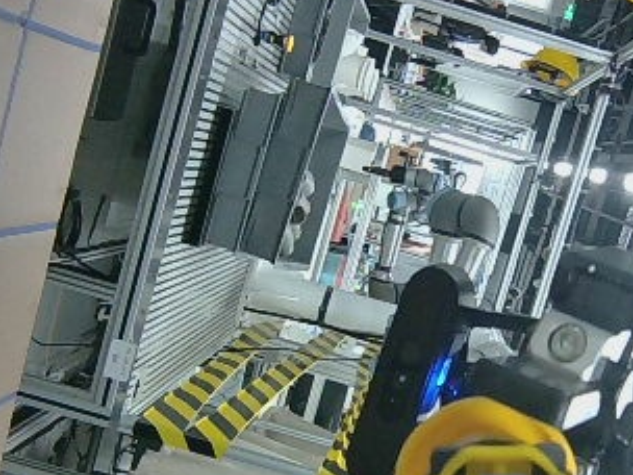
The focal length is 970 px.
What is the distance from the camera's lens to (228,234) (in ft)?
6.88

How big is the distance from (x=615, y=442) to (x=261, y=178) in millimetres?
1878

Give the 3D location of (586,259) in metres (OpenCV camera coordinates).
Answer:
(0.071, 0.005, 0.248)

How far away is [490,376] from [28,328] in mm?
1201

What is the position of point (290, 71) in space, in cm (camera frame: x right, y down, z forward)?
(-6.3, -42.2, 253.6)

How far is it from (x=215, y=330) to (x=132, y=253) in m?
0.92

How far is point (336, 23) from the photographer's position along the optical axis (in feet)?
9.22

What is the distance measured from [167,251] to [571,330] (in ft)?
5.99

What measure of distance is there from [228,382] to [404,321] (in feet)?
7.40

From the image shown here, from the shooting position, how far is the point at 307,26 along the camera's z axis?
8.190 feet

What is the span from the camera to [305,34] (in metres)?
2.50

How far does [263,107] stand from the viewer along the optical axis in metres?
2.10

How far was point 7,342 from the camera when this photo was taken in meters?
1.30

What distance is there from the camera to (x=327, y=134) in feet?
7.80

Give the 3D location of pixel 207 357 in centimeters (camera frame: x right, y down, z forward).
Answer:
(-31.3, 34.6, 282.2)

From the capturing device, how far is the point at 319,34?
2588 millimetres

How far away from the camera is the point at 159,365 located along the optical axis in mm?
2235

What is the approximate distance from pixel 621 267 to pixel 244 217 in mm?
1876
